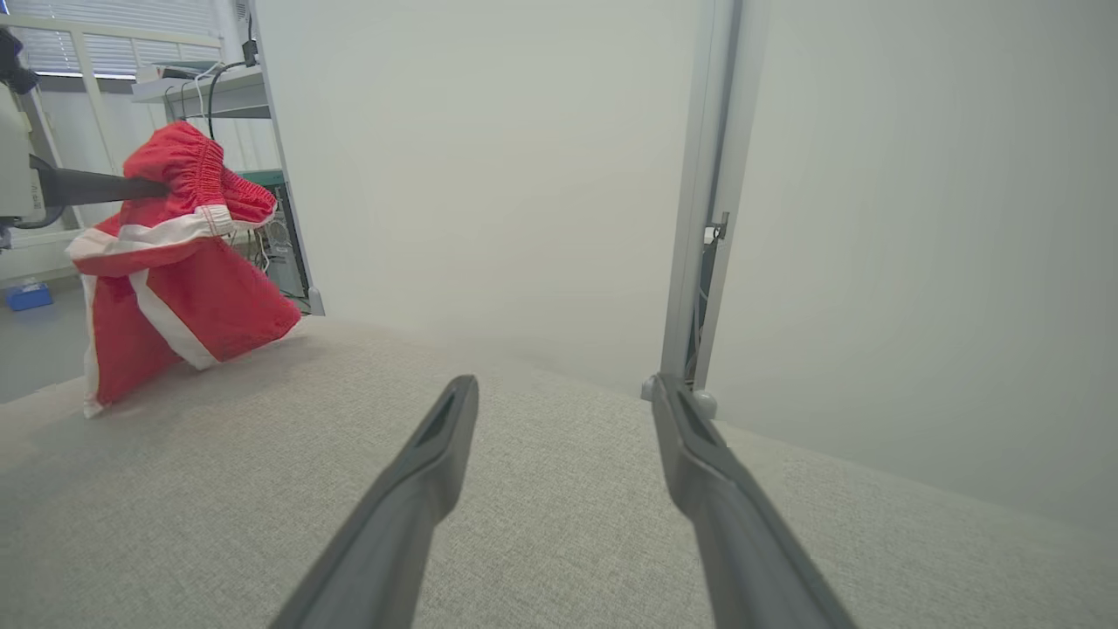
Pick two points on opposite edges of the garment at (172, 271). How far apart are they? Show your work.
True span ~ 19.2 cm
Edge pixels: (144, 143), (193, 367)
Span in pixels = sqrt((193 - 144)**2 + (367 - 143)**2) = 229 px
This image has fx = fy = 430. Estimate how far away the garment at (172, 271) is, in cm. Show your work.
Distance from the camera = focal length * true span / span in pixels = 430 * 19.2 / 229 = 36.1 cm
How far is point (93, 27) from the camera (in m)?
1.704
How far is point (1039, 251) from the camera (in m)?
0.388
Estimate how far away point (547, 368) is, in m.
0.775
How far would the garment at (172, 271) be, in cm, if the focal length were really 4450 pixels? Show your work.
Distance from the camera = focal length * true span / span in pixels = 4450 * 19.2 / 229 = 373.1 cm
